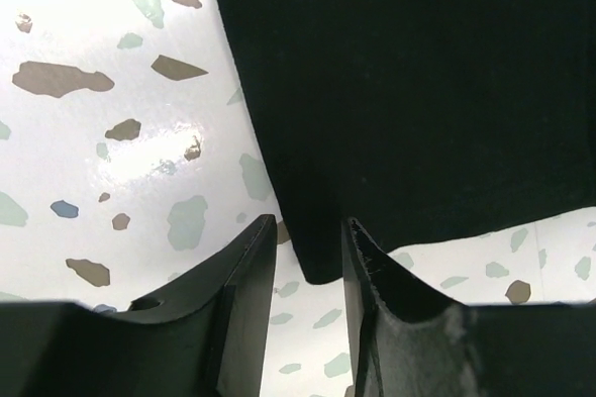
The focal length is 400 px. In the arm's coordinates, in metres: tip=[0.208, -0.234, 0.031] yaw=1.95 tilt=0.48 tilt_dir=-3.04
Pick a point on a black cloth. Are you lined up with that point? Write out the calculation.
Black cloth: at (440, 67)
Going straight down, the gripper lands at: (303, 200)
Error right in the picture ~ 0.054 m
Error up in the picture ~ 0.054 m
Picture right, in the arm's axes = (cos(yaw), sin(yaw)) = (cos(1.95), sin(1.95)) = (-0.370, 0.929)
Picture up, in the arm's axes = (-sin(yaw), cos(yaw)) = (-0.929, -0.370)
Move = error right * picture right + error up * picture up = 0.054 * (-0.370, 0.929) + 0.054 * (-0.929, -0.370) = (-0.070, 0.030) m
Goal = tip + move = (0.208, -0.234) + (-0.070, 0.030) = (0.138, -0.204) m
Length of the move = sqrt((-0.070)**2 + 0.030**2) = 0.076 m
Lined up (within 0.02 m)? 0.076 >= 0.02, so no
